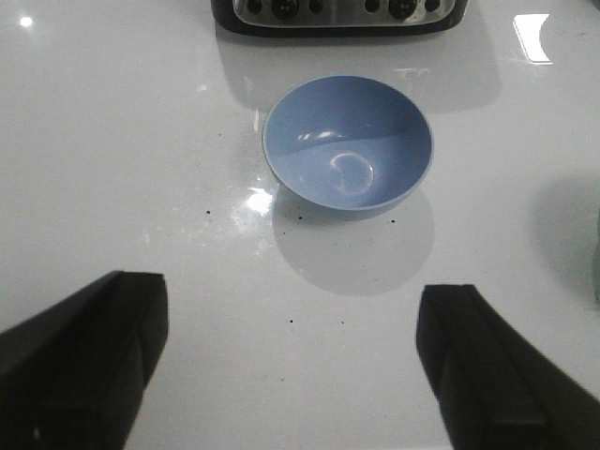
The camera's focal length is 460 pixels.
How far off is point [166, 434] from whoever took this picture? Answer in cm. 31 centimetres, roughly.
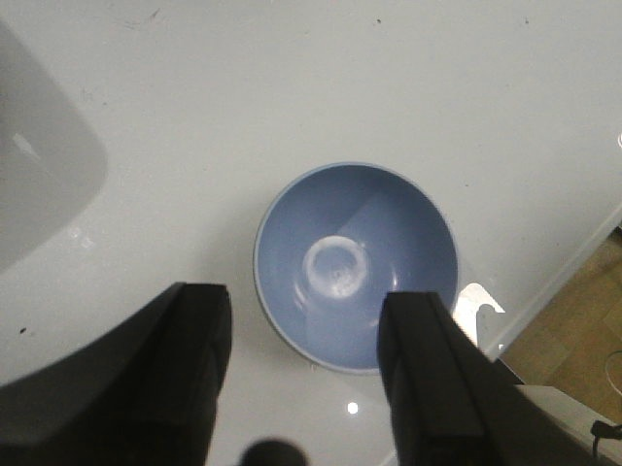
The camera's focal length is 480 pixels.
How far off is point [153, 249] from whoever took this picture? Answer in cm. 36 centimetres, roughly.
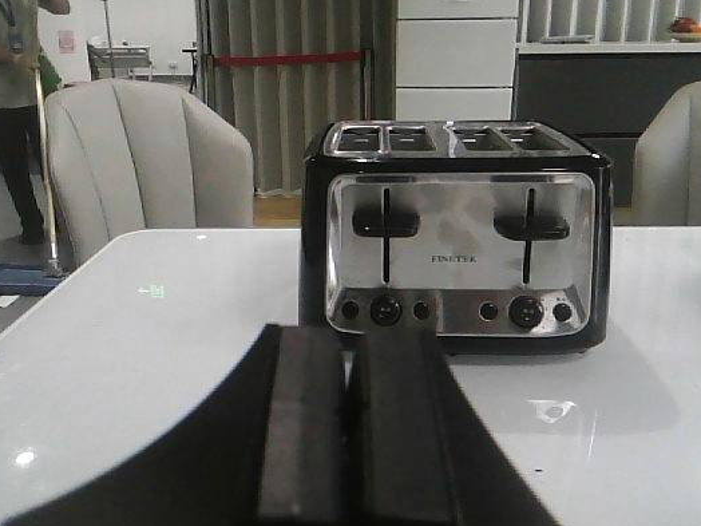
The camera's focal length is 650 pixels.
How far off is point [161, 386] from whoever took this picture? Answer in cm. 54 centimetres, roughly.
